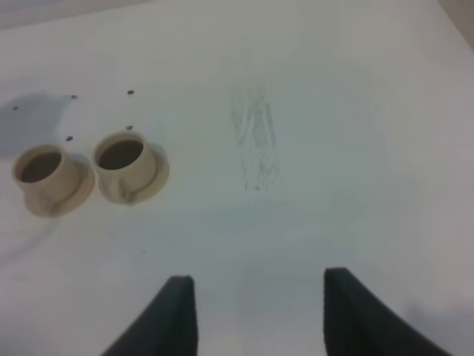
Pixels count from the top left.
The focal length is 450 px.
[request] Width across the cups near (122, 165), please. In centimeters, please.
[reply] Somewhere near 7 centimeters.
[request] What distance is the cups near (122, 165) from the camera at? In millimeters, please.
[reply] Somewhere near 467 millimeters.
